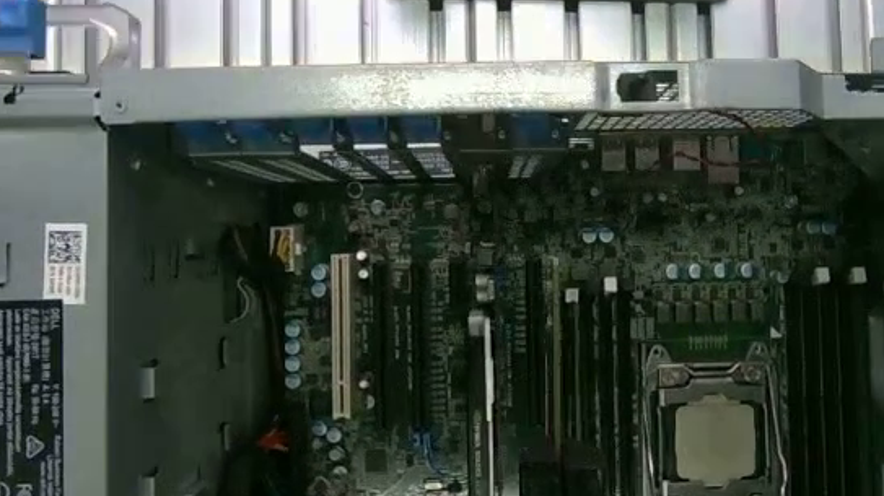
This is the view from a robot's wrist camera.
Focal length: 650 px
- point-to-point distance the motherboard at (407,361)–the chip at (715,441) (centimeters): 17
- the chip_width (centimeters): 4
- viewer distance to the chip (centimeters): 34
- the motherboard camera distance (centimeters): 35
